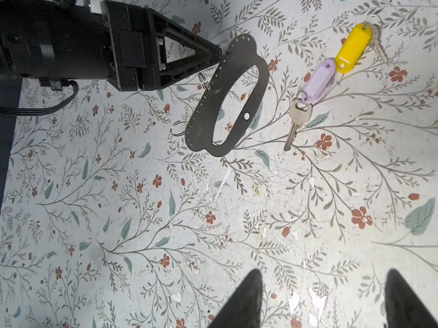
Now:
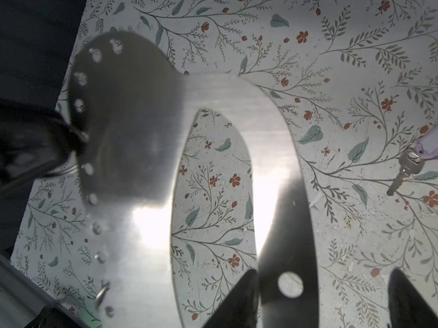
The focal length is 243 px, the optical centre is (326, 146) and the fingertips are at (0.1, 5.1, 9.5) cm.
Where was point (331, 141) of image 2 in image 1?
[231, 116]
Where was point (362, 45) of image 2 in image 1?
[245, 18]
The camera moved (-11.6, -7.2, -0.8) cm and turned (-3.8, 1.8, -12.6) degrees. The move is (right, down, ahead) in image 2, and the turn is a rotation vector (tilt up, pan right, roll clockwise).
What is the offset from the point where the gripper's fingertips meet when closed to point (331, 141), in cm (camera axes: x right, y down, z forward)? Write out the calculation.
Match in image 1: (231, 116)
Lens distortion: small
Without the rotation = (231, 116) rotated by (3.8, -1.8, 12.6) degrees = (232, 78)
Parallax in x = 232 - 331 = -99 px
Pixels from centre = 232 - 326 = -94 px
Depth = (focal length * move right - pixels from centre * move ahead) / parallax = (243 * (-11.6) - (-94) * (-0.8)) / (-99) = (-2818.8 - 75.2) / (-99) = -2894 / (-99) = 29.2 cm
Right of the camera = (x - centre x) * depth / focal length = (331 - 326) * 29.2 / 243 = 0.6 cm
Down from the camera = (y - centre y) * depth / focal length = (141 - 146) * 29.2 / 243 = -0.6 cm
Offset = (right, down, depth) - fingertips = (0.6, -0.6, 29.2) - (0.1, 5.1, 9.5) = (0.5, -5.7, 19.7) cm
Between the fingers? no
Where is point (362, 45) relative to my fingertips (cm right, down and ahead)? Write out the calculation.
Match in image 1: (245, 18)
Lens distortion: small
Without the rotation = (245, 18) rotated by (3.8, -1.8, 12.6) degrees = (266, -21)
Parallax in x = 266 - 362 = -96 px
Pixels from centre = 266 - 326 = -60 px
Depth = (focal length * move right - pixels from centre * move ahead) / parallax = (243 * (-11.6) - (-60) * (-0.8)) / (-96) = (-2818.8 - 48) / (-96) = -2866.8 / (-96) = 29.9 cm
Right of the camera ≈ 4.5 cm
Down from the camera ≈ -11.7 cm
Offset = (right, down, depth) - fingertips = (4.5, -11.7, 29.9) - (0.1, 5.1, 9.5) = (4.4, -16.8, 20.4) cm
Between the fingers? no
